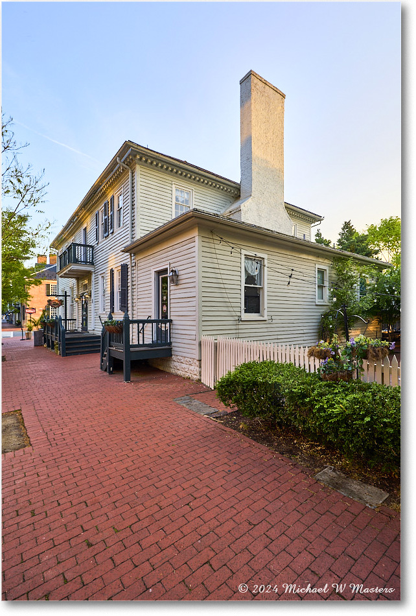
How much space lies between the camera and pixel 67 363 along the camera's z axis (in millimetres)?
9695

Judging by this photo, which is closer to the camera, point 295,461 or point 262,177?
point 295,461

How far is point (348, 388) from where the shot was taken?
308 centimetres

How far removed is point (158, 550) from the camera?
189 centimetres

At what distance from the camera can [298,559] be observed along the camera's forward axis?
178 cm

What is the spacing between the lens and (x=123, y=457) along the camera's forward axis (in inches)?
126

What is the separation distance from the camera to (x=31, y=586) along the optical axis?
1.65 metres

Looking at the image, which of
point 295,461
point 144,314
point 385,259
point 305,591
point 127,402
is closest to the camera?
point 305,591

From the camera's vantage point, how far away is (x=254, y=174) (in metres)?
10.3

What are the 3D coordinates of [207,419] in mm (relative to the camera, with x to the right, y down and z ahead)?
(-16, 1789, 4383)

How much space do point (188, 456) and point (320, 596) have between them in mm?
1830

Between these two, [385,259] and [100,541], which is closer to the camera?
[100,541]

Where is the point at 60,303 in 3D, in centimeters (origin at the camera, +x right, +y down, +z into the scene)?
(-949, -31, 1753)

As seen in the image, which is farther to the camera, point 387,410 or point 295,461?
point 295,461

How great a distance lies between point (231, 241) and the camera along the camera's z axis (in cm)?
757

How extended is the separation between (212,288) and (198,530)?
18.1 feet

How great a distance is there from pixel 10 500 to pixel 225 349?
430cm

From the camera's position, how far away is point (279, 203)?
1101 centimetres

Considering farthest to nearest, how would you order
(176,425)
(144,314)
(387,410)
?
(144,314) → (176,425) → (387,410)

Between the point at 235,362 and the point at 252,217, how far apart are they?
6.36 m

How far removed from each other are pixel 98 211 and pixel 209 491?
45.9 feet

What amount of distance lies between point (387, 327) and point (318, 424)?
45.2 ft

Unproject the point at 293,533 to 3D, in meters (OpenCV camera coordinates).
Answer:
(0.64, 1.67, 2.02)
